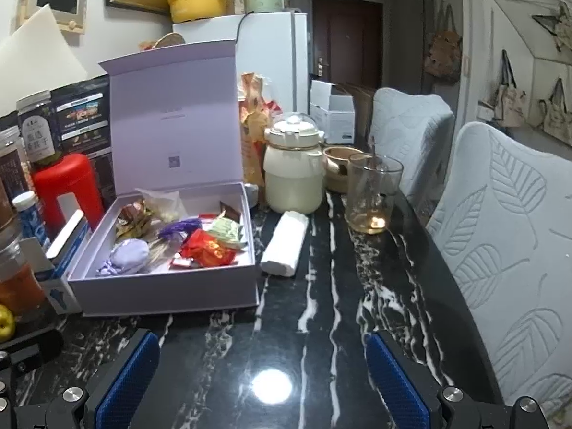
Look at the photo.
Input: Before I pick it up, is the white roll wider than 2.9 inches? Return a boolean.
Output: False
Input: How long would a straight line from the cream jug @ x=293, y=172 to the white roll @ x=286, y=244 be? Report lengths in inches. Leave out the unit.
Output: 5
